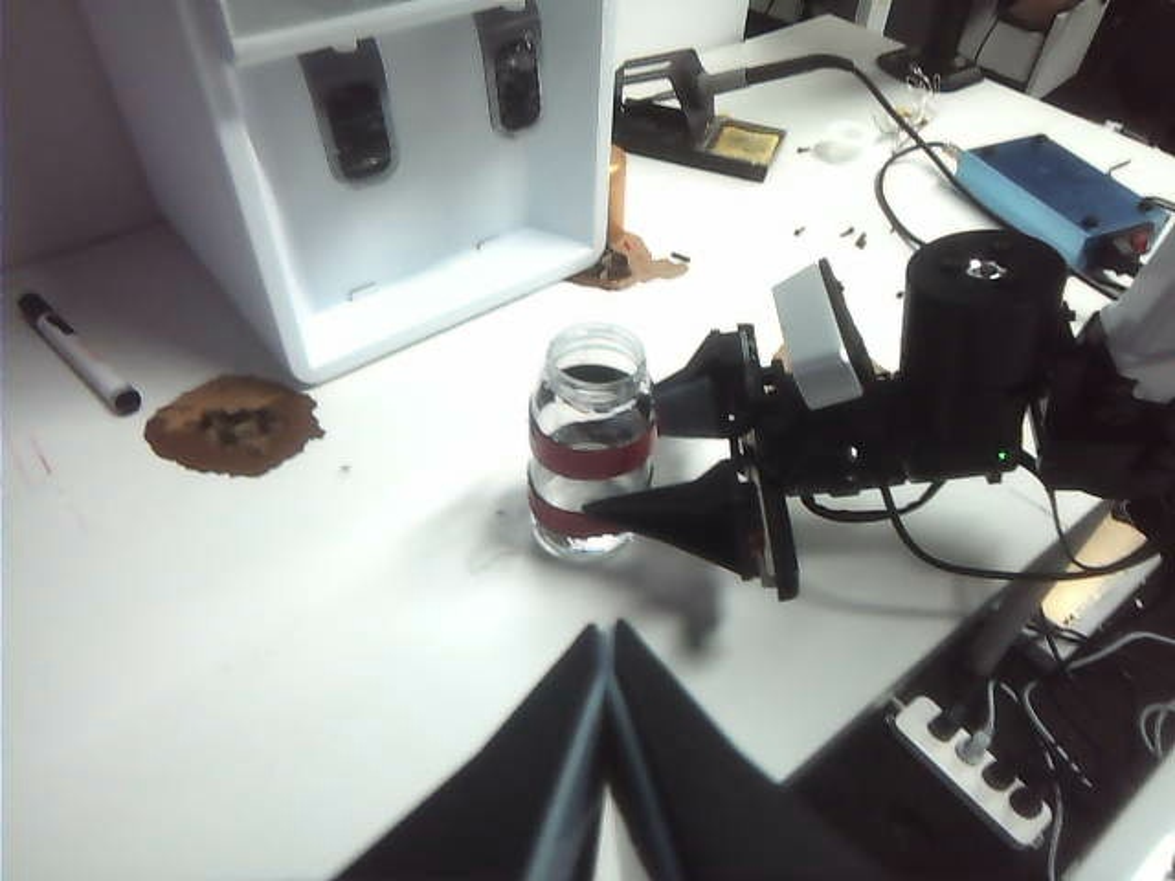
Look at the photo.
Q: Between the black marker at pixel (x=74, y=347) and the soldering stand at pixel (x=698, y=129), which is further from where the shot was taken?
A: In terms of distance to the camera, between the soldering stand at pixel (x=698, y=129) and the black marker at pixel (x=74, y=347) the larger belongs to the soldering stand.
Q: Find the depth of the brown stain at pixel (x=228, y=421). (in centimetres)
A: Seen from the camera, the brown stain at pixel (x=228, y=421) lies at a depth of 52.4 centimetres.
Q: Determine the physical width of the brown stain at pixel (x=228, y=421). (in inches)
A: The brown stain at pixel (x=228, y=421) has a width of 4.2 inches.
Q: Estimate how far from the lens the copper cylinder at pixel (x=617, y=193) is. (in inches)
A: Relative to the camera, the copper cylinder at pixel (x=617, y=193) sits at a depth of 25.6 inches.
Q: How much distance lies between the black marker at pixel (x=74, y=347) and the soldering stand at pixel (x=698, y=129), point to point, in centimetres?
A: A string stretched from the black marker at pixel (x=74, y=347) to the soldering stand at pixel (x=698, y=129) would measure 53.2 centimetres.
